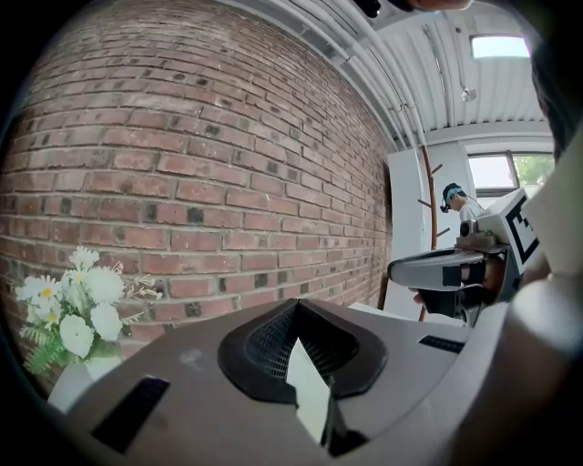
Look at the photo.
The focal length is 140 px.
Given 40 cm, is the point at (363, 147) nearer the camera than that? Return a boolean. -> False
is the point at (312, 161) nearer to camera compared to the point at (407, 148)
Return a boolean. -> True
The point at (402, 245) closer than 42 cm to the lens? Return a boolean. -> False
distance camera the point at (248, 244) -> Around 36.6 cm
How far does the camera sit from the point at (335, 263)? -> Around 61.7 cm
So how far away from us is the point at (407, 197) in this picture? -> Around 93.4 cm
The point at (402, 245) is how far from the point at (363, 147)? -> Around 82.8 cm
